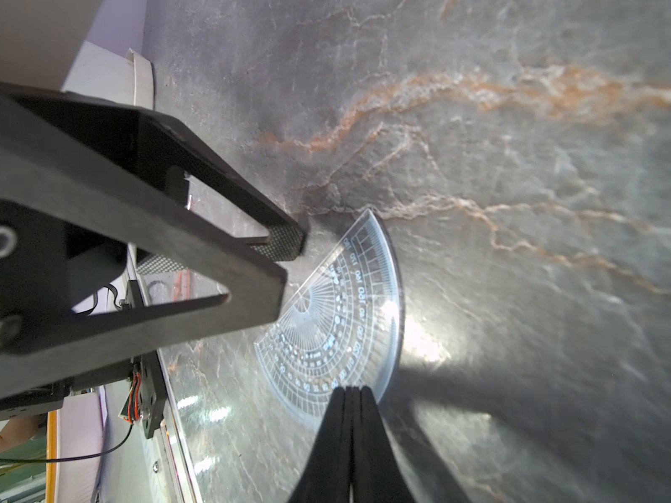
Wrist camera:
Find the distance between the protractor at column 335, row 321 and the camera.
0.119 m
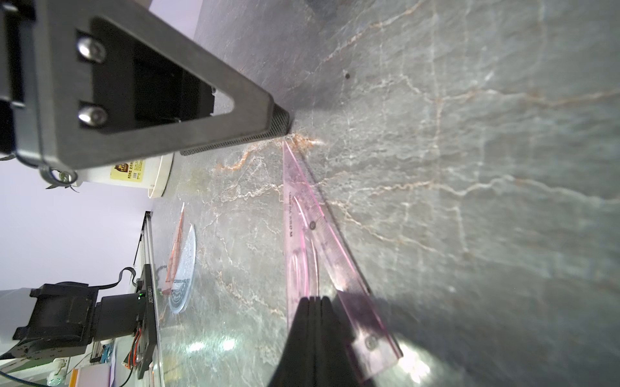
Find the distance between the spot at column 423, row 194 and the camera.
0.079 m
